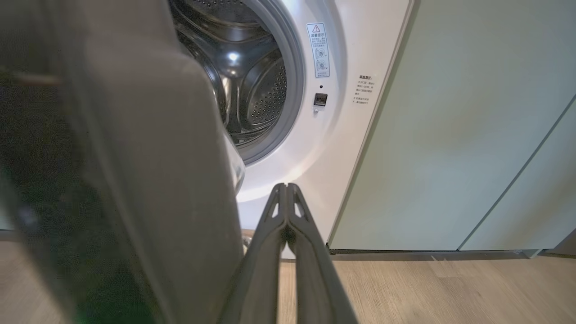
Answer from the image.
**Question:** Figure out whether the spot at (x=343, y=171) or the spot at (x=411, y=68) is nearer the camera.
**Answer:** spot at (x=411, y=68)

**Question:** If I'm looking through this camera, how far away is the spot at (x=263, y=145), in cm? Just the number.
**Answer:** 43.4

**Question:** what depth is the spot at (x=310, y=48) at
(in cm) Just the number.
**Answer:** 34.2

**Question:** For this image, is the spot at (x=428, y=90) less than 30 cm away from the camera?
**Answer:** No.

